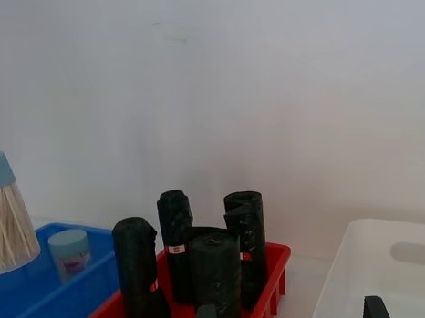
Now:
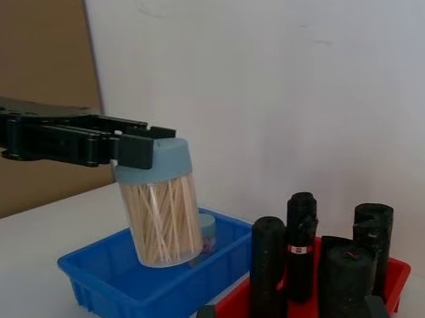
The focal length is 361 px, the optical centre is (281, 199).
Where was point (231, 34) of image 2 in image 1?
[81, 34]
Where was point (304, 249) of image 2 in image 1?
[181, 247]
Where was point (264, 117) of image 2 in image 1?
[132, 121]
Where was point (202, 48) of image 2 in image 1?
[51, 51]
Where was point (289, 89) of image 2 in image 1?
[153, 89]
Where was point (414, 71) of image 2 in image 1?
[269, 62]
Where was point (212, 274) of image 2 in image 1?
[86, 291]
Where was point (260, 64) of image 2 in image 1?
[118, 65]
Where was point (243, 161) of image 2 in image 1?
[117, 169]
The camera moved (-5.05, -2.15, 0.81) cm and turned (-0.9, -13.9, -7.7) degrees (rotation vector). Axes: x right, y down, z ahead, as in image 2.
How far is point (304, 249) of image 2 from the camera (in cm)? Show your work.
Same point in image 1: (181, 247)
Lens distortion: small
Without the rotation = (181, 247) rotated by (0.9, 13.9, 7.7) degrees = (266, 232)
Parallax in x = 266 − 304 = -38 px
Pixels from centre = 266 − 281 = -15 px
Depth = (focal length × move right − pixels from centre × move ahead) / parallax = (361 × (-5.05) − (-15) × 0.81) / (-38) = (-1823.05 − (-12.15)) / (-38) = -1810.9 / (-38) = 47.7 cm
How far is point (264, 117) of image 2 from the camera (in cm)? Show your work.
Same point in image 1: (132, 121)
Lens distortion: small
Without the rotation = (132, 121) rotated by (0.9, 13.9, 7.7) degrees = (237, 108)
Parallax in x = 237 − 264 = -27 px
Pixels from centre = 237 − 281 = -44 px
Depth = (focal length × move right − pixels from centre × move ahead) / parallax = (361 × (-5.05) − (-44) × 0.81) / (-27) = (-1823.05 − (-35.64)) / (-27) = -1787.41 / (-27) = 66.2 cm
